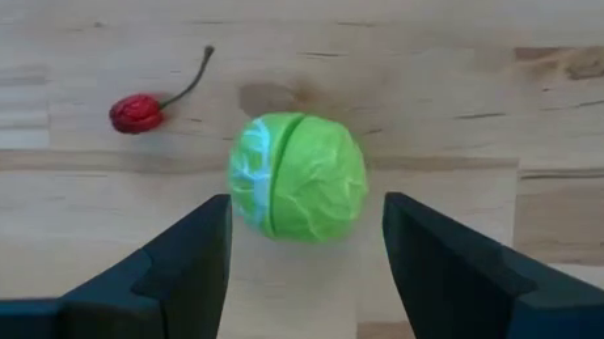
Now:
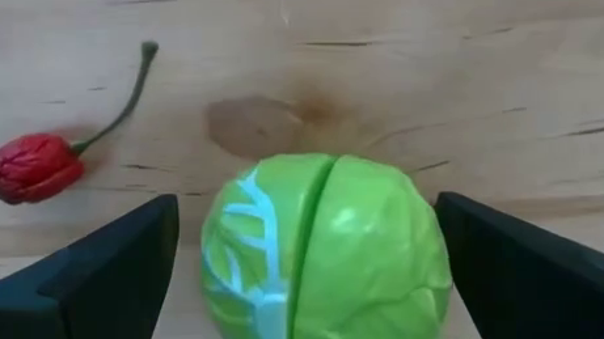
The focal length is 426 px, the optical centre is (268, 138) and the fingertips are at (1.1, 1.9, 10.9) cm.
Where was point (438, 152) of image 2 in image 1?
[377, 123]
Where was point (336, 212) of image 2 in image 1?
[300, 138]
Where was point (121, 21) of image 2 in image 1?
[194, 33]
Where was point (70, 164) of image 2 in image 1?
[158, 111]
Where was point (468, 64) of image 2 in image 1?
[393, 71]
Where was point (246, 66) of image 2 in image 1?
[265, 64]
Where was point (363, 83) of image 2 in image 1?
[333, 78]
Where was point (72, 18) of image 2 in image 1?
[166, 30]
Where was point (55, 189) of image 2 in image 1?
[150, 124]
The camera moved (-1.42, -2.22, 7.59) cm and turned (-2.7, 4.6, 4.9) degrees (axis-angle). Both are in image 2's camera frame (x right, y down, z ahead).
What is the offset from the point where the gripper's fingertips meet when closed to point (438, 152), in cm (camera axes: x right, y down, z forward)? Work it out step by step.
Match in image 1: (377, 123)
Lens distortion: small
Without the rotation = (377, 123) rotated by (2.7, -4.6, -4.9) degrees = (339, 96)
Parallax in x = 339 − 438 = -99 px
Pixels from centre = 339 − 268 = 71 px
Depth = (focal length × move right − pixels from centre × move ahead) / parallax = (426 × (-1.42) − 71 × 7.59) / (-99) = (-604.92 − 538.89) / (-99) = -1143.81 / (-99) = 11.6 cm
Right of the camera = (x − centre x) × depth / focal length = (438 − 268) × 11.6 / 426 = 4.6 cm
Down from the camera = (y − centre y) × depth / focal length = (152 − 138) × 11.6 / 426 = 0.4 cm
Offset = (right, down, depth) − fingertips = (4.6, 0.4, 11.6) − (1.1, 1.9, 10.9) = (3.5, -1.5, 0.7) cm
Would the fingertips close on that exact spot? maybe
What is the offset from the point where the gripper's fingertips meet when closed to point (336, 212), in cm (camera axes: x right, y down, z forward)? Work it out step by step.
Match in image 1: (300, 138)
Lens distortion: small
Without the rotation = (300, 138) rotated by (2.7, -4.6, -4.9) degrees = (265, 117)
Parallax in y = 117 − 212 = -95 px
Pixels from centre = 117 − 138 = -21 px
Depth = (focal length × move down − pixels from centre × move ahead) / parallax = (426 × (-2.22) − (-21) × 7.59) / (-95) = (-945.72 − (-159.39)) / (-95) = -786.33 / (-95) = 8.3 cm
Right of the camera = (x − centre x) × depth / focal length = (336 − 268) × 8.3 / 426 = 1.3 cm
Down from the camera = (y − centre y) × depth / focal length = (212 − 138) × 8.3 / 426 = 1.4 cm
Offset = (right, down, depth) − fingertips = (1.3, 1.4, 8.3) − (1.1, 1.9, 10.9) = (0.2, -0.5, -2.6) cm
Would the fingertips close on that exact spot? maybe
